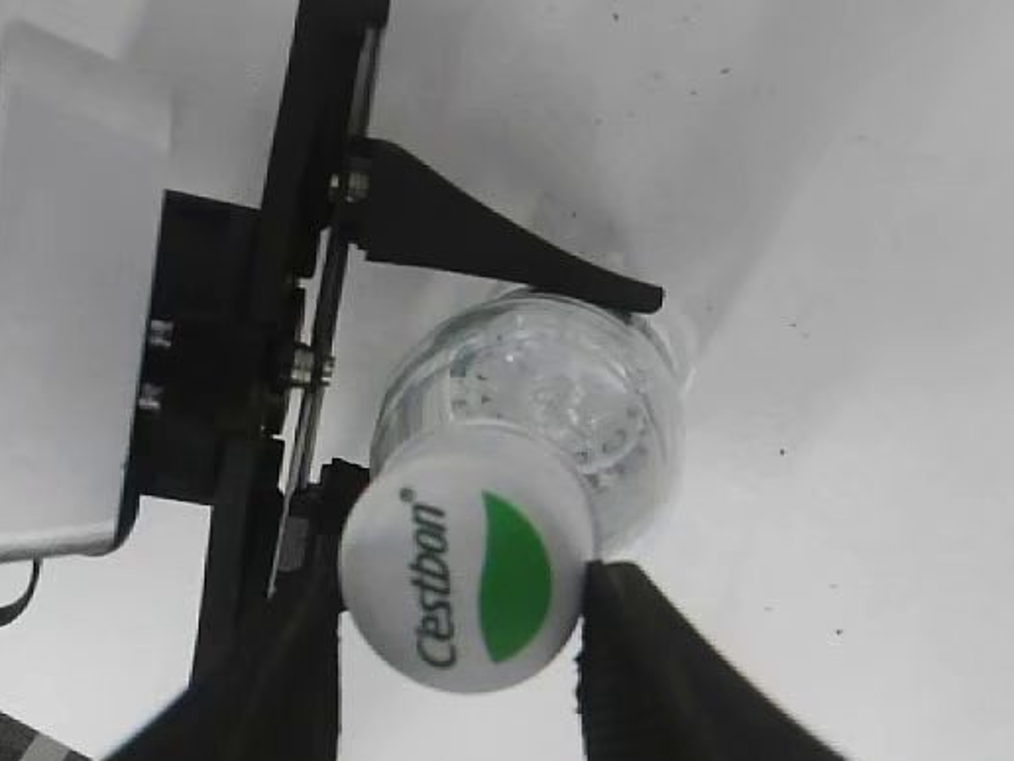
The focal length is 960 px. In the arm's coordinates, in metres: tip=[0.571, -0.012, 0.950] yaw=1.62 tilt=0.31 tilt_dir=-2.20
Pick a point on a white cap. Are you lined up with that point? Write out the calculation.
White cap: at (466, 567)
Going straight down, the gripper lands at: (461, 638)
Gap right in the picture ≈ 0.002 m
Gap up in the picture ≈ 0.012 m
Picture right, in the arm's axes = (cos(yaw), sin(yaw)) = (cos(1.62), sin(1.62)) = (-0.049, 0.999)
Picture up, in the arm's axes = (-sin(yaw), cos(yaw)) = (-0.999, -0.049)
Move = gap right * picture right + gap up * picture up = 0.002 * (-0.049, 0.999) + 0.012 * (-0.999, -0.049) = (-0.012, 0.001) m
Target = tip + move = (0.571, -0.012) + (-0.012, 0.001) = (0.559, -0.011) m
Distance to move = sqrt((-0.012)^2 + 0.001^2) = 0.012 m
Lined up (within 0.02 m)? 0.012 < 0.02, so yes
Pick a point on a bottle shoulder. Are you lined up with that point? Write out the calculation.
Bottle shoulder: at (574, 404)
Going straight down, the gripper lands at: (461, 638)
Gap right in the picture ≈ 0.007 m
Gap up in the picture ≈ 0.019 m
Picture right, in the arm's axes = (cos(yaw), sin(yaw)) = (cos(1.62), sin(1.62)) = (-0.049, 0.999)
Picture up, in the arm's axes = (-sin(yaw), cos(yaw)) = (-0.999, -0.049)
Move = gap right * picture right + gap up * picture up = 0.007 * (-0.049, 0.999) + 0.019 * (-0.999, -0.049) = (-0.019, 0.006) m
Target = tip + move = (0.571, -0.012) + (-0.019, 0.006) = (0.552, -0.006) m
Distance to move = sqrt((-0.019)^2 + 0.006^2) = 0.01992 m
Lined up (within 0.02 m)? 0.01992 < 0.02, so yes
